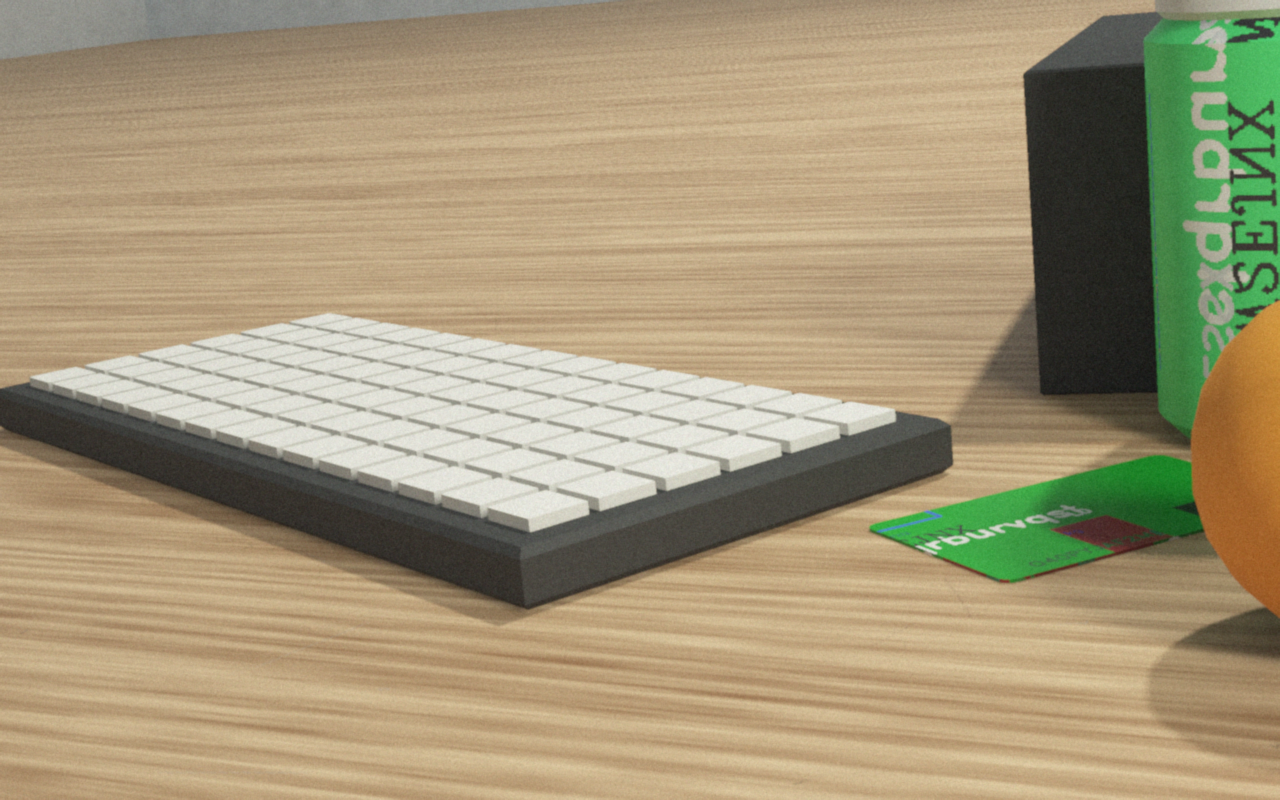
Prompt: Which object lies further away from the lens, the card near [1058, 520] or the point at [1126, 217]? Answer in a sentence.
Response: Seen from the camera, of the card near [1058, 520] and the point at [1126, 217] the further one is the point at [1126, 217].

Prompt: How much farther from the viewer is the point at [439, 255] than the keyboard near [475, 448], in cm? Answer in a sentence.
Response: The range offset of the point at [439, 255] beyond the keyboard near [475, 448] is 45.0 cm.

Prompt: What distance is the point at [275, 366] from the camera at, in cm? Answer in a sentence.
Response: The range from the camera to the point at [275, 366] is 64.0 cm.

Prompt: Please tell me whether the point at [825, 6] or the point at [1252, 653] is farther from the camera. Answer in a sentence.
Response: Between the point at [825, 6] and the point at [1252, 653], the one lying at greater depth is the point at [825, 6].

Prompt: Give me the depth of the point at [7, 155]. Measure in cm. Answer in a sentence.
Response: Measured from the camera, the point at [7, 155] is 181.4 cm away.

